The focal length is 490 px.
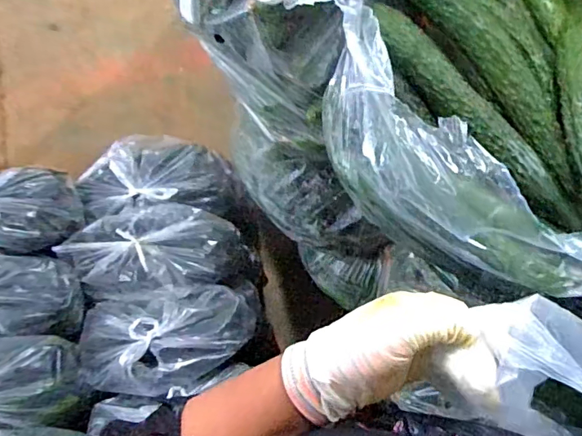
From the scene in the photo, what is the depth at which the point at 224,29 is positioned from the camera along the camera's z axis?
602 millimetres

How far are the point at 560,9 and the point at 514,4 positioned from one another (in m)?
0.051

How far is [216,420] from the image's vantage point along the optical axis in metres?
0.320

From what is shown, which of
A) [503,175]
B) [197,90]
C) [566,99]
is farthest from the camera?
[197,90]

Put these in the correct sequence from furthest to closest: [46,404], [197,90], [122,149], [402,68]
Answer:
[197,90]
[122,149]
[46,404]
[402,68]

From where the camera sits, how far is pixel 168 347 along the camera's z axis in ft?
3.116

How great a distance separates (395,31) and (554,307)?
0.309 meters

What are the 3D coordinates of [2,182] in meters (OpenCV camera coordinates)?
(-0.564, -0.063, 1.078)

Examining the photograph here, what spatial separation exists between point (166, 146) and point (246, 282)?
0.349 metres

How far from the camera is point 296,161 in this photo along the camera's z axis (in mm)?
744

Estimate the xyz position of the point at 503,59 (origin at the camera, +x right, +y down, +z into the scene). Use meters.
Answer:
(0.206, -0.152, 0.461)

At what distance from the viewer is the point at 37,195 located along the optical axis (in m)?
1.103

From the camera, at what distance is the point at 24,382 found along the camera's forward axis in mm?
897

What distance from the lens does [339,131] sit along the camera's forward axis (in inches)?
19.89

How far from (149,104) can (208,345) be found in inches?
37.56

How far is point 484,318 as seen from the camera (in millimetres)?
307

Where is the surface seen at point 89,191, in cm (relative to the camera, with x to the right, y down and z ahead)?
(-41.7, -4.9, 111.4)

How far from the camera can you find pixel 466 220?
0.370 m

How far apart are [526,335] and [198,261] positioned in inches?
31.18

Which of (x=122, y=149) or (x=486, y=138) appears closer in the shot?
(x=486, y=138)

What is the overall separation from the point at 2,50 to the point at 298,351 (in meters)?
1.925

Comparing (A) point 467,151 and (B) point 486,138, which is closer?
(A) point 467,151

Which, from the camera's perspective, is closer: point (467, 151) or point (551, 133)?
point (467, 151)
